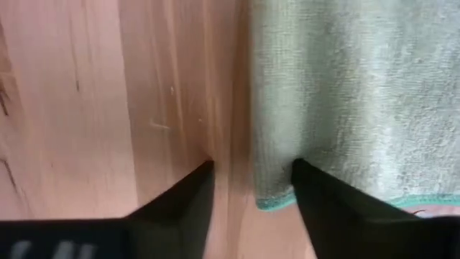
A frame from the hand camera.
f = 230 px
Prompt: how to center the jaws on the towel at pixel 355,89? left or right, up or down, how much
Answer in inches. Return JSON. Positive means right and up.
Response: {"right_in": 1.7, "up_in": 1.5}

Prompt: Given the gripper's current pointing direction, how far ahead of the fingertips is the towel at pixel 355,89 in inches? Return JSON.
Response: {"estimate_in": 0.2}

